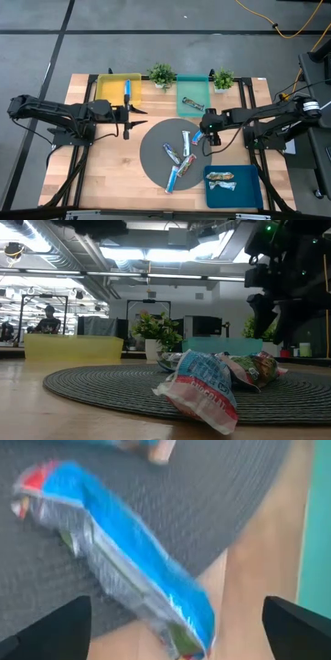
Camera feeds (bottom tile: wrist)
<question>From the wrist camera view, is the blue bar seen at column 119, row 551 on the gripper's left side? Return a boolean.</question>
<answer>true</answer>
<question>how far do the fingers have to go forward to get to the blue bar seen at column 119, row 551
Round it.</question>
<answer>3 centimeters</answer>
